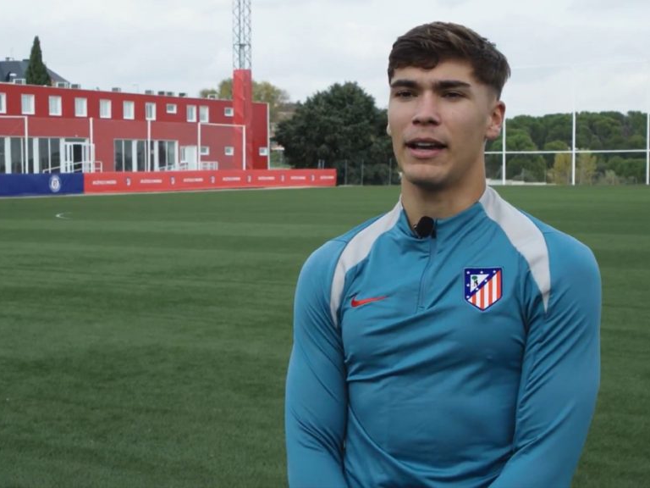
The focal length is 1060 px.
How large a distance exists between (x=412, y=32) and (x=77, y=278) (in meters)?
11.6

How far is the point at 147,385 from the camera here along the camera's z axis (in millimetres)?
7330

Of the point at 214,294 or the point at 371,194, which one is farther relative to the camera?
the point at 371,194

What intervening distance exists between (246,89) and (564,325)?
63489mm

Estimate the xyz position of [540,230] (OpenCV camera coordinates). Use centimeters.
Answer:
(48, -3, 241)

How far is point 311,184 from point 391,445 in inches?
2289

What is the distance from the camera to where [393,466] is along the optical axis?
241 cm

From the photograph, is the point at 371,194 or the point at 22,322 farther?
the point at 371,194

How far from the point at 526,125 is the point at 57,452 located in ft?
197

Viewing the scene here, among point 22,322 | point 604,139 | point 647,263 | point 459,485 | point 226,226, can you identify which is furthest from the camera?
point 604,139

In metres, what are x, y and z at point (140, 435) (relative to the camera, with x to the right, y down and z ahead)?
(-1.05, 1.09, 6.02)

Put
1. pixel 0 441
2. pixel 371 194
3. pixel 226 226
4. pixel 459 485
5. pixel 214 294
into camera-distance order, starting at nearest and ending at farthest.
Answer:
pixel 459 485 < pixel 0 441 < pixel 214 294 < pixel 226 226 < pixel 371 194

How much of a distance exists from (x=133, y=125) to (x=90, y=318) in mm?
51979

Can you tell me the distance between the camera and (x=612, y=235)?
19.7m

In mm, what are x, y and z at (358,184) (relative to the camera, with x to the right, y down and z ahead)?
(2211, -3952, 70551)

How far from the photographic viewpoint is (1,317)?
33.6 ft

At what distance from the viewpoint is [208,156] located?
219 ft

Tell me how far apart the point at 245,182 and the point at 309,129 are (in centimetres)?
1783

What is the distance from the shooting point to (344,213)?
91.8 feet

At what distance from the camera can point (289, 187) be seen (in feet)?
186

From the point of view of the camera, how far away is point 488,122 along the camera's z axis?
2.47m

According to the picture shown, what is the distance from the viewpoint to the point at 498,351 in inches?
91.9

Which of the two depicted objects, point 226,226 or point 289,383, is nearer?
point 289,383
